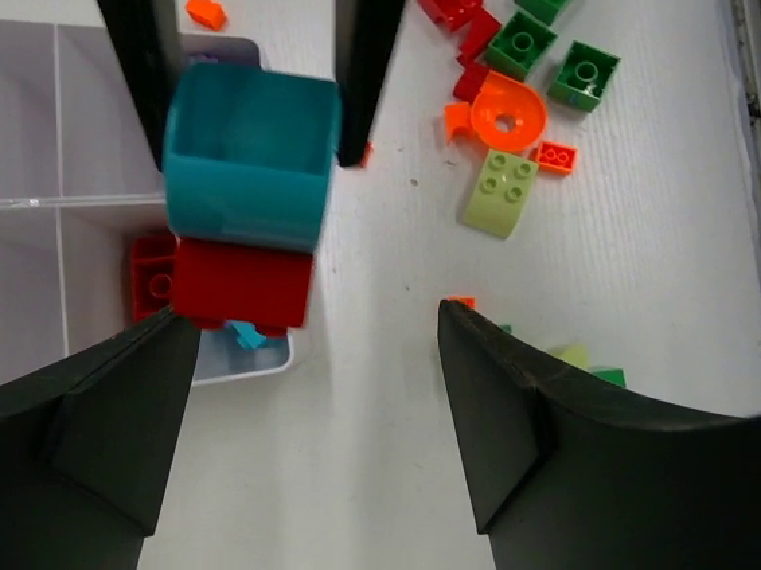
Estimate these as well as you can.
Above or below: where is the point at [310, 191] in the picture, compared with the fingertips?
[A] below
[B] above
[B]
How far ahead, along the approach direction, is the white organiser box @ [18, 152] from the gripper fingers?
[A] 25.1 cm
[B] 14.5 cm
[B]
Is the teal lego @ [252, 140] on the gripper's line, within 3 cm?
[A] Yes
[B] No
[B]
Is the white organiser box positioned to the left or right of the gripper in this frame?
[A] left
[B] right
[A]
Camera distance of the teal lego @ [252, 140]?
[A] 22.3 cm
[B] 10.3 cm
[B]
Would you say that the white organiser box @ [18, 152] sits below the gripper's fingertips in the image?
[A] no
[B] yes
[A]
